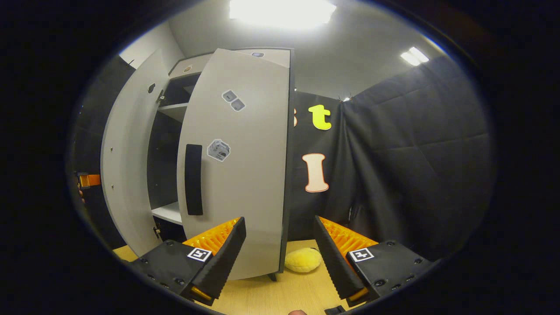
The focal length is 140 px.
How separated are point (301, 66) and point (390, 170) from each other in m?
1.55

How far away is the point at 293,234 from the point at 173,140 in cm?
97.5

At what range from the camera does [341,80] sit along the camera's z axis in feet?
4.20

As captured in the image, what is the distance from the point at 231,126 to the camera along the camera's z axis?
0.29m

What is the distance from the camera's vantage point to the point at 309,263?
0.41 m

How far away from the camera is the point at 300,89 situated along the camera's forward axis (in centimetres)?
119.0

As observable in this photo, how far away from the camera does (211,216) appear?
26.6 cm

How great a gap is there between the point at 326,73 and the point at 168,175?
1.79m

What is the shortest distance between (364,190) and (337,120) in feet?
2.24

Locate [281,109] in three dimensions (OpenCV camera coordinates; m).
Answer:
(0.002, -0.153, 0.346)

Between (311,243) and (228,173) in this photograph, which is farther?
(311,243)

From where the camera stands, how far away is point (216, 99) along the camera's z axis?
278mm

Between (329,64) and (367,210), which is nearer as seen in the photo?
(367,210)

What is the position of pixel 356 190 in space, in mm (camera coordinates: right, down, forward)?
(559, 249, 900)

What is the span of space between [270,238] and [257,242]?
3.8cm

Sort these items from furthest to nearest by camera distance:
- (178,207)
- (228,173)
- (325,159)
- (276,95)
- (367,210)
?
1. (325,159)
2. (367,210)
3. (178,207)
4. (276,95)
5. (228,173)

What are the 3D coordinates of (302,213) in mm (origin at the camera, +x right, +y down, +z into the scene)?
(149, 411, 886)

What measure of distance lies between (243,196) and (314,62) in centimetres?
180.2

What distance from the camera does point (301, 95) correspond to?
1.10 metres

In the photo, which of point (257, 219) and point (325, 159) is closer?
point (257, 219)

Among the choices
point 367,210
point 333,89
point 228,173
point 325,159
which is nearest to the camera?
point 228,173

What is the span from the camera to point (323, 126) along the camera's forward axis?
1.05m

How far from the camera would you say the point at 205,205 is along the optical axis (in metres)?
0.26
